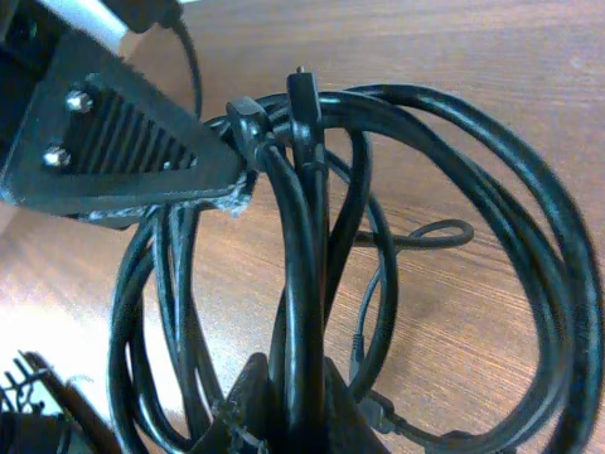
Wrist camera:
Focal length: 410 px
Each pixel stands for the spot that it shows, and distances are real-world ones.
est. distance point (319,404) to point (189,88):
0.738 m
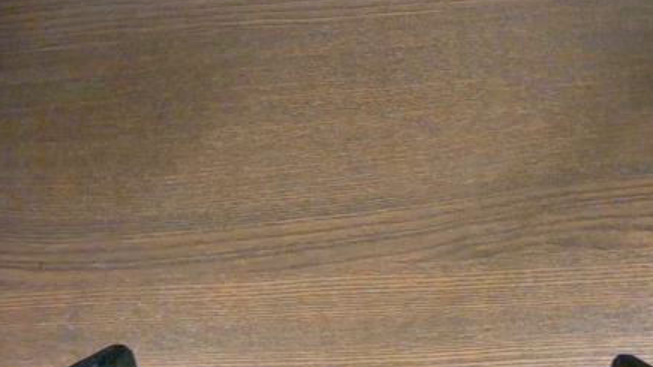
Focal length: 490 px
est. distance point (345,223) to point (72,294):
0.188 m
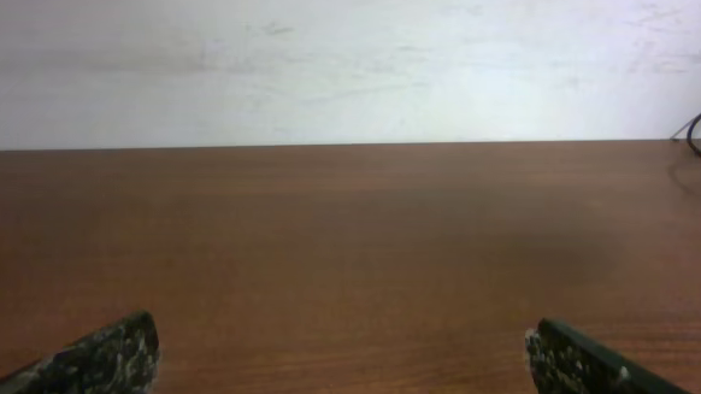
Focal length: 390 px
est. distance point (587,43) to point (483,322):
0.486 m
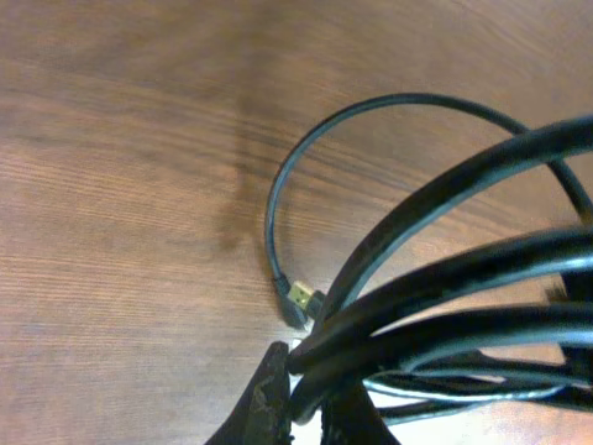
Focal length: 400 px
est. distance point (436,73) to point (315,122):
0.119 m
